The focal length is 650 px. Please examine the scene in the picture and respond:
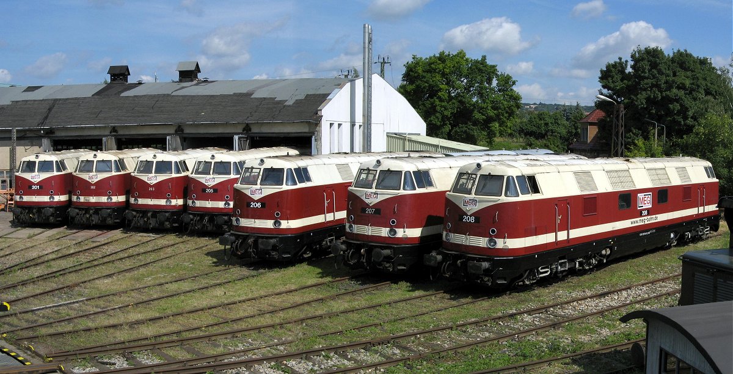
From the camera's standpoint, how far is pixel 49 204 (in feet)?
83.7

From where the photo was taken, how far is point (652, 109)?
43375mm

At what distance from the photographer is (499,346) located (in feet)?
37.3

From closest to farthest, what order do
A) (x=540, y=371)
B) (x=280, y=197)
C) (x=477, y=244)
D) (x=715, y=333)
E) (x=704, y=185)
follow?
(x=715, y=333) → (x=540, y=371) → (x=477, y=244) → (x=280, y=197) → (x=704, y=185)

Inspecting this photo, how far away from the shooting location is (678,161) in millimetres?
21172

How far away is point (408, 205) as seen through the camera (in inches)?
619

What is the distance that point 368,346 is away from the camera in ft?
37.2

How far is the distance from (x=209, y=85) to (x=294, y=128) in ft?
34.3

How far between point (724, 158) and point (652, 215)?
16056 mm

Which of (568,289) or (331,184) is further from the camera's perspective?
(331,184)

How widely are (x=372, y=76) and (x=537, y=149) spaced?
15382 millimetres

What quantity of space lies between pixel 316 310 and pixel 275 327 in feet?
4.83

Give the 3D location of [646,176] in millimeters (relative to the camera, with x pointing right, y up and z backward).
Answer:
(8105, 292, -18844)

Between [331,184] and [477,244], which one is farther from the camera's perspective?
[331,184]

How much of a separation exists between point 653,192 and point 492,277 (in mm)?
7348

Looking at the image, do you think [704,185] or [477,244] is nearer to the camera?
[477,244]

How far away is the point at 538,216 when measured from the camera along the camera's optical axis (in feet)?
48.2

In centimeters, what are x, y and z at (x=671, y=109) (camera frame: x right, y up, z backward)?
(1978, 501, -4222)

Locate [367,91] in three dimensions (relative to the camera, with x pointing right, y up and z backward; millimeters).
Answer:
(47, 4836, -33156)

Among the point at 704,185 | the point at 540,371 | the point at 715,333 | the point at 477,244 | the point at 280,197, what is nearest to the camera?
the point at 715,333

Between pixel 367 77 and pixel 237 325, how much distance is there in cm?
2197

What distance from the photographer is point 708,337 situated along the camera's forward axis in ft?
22.4

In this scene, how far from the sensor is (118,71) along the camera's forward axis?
46156 mm
